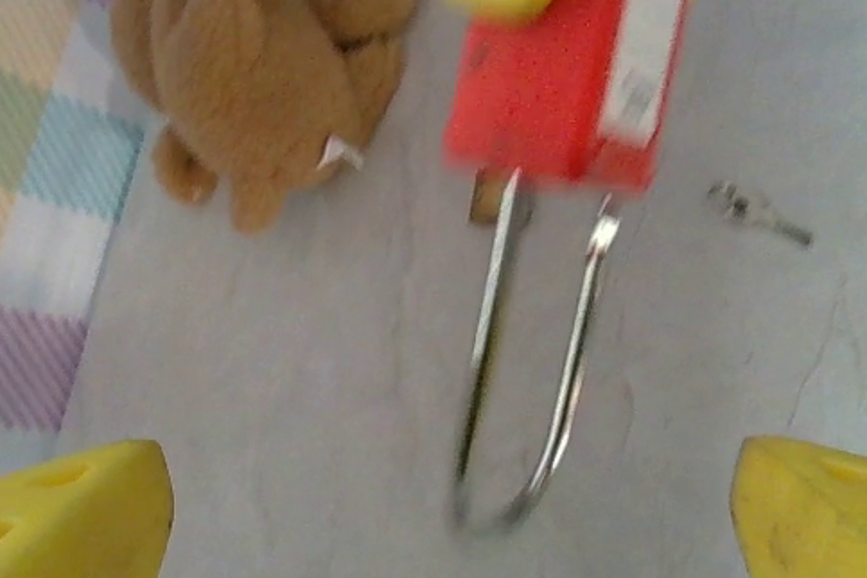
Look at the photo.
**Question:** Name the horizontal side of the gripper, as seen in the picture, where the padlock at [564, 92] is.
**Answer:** Right.

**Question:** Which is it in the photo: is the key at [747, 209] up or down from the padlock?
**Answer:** Down.

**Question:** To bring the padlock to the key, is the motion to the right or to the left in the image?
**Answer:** Right.

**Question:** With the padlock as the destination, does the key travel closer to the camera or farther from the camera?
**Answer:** Closer.

